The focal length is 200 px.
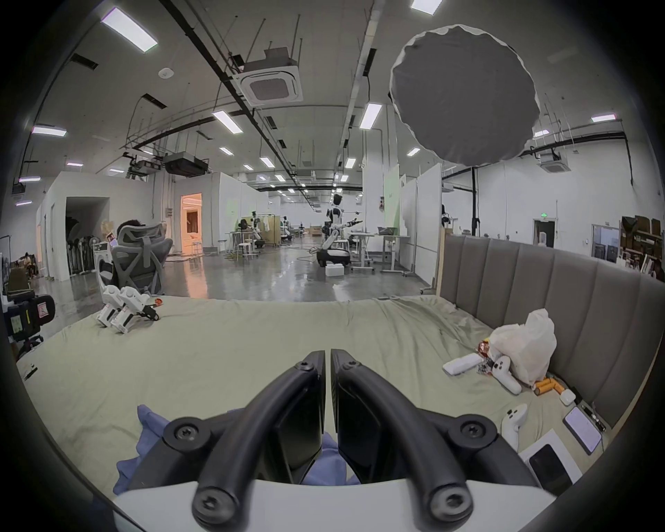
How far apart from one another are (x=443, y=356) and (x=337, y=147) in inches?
309.08

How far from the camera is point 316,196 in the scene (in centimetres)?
689.4

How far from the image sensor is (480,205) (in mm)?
5561

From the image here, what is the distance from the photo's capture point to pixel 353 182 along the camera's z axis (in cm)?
688.6

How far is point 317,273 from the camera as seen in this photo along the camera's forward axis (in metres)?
3.636

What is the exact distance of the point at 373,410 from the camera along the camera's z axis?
59 mm

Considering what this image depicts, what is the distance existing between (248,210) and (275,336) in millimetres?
7136

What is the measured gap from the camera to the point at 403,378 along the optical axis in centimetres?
43.2

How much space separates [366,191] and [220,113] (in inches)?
176.22

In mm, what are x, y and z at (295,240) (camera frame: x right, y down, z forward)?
(-1332, -922, 6820)

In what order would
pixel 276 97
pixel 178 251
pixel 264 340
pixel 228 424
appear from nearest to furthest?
pixel 228 424 < pixel 264 340 < pixel 276 97 < pixel 178 251

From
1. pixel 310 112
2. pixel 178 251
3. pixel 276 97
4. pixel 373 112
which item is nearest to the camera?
pixel 276 97

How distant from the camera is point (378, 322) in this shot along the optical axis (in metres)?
0.745

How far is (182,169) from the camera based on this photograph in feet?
15.882

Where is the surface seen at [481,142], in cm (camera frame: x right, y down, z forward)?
(79.9, -66.7, 72.0)

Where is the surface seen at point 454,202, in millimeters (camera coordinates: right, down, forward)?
(5002, -2643, 6839)

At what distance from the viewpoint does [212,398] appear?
0.333m

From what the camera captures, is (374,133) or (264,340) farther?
(374,133)

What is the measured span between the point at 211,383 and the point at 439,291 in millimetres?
1120

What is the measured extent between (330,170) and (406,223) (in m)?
5.031

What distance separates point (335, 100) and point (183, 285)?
6069 mm

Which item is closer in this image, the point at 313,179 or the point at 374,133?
the point at 374,133

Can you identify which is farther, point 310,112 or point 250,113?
point 310,112
